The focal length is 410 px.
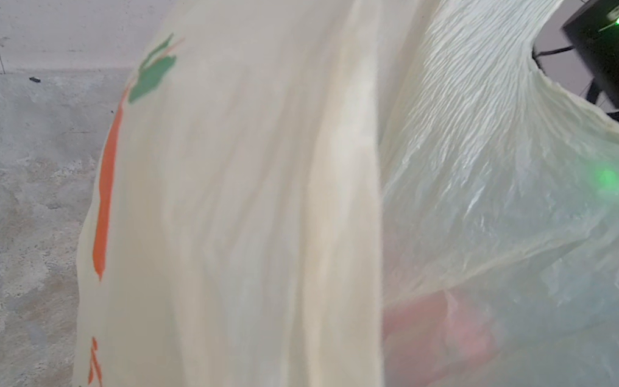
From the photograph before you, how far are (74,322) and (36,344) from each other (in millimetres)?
26

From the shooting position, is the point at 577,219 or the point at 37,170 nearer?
the point at 577,219

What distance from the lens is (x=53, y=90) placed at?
442 mm

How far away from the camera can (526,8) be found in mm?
130

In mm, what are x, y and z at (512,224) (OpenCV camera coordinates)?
(76, 12, 153)

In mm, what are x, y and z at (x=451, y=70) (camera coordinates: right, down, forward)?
(45, -35, 136)

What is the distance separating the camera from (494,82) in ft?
0.461

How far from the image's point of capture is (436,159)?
0.477 feet

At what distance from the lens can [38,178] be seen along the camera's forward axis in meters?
0.364

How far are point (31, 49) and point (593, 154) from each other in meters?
0.535

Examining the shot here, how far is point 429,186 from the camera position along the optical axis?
14.8cm

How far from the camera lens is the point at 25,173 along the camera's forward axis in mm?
363

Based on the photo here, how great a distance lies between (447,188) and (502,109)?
2.9cm

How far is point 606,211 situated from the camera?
0.147 m

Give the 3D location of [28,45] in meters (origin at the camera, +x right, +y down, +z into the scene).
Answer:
(-0.308, -0.148, 0.479)

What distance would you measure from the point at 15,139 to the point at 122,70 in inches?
6.01

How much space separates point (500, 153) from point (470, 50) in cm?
3.5

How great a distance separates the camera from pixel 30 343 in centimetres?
27.0

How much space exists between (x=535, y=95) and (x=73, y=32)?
20.60 inches
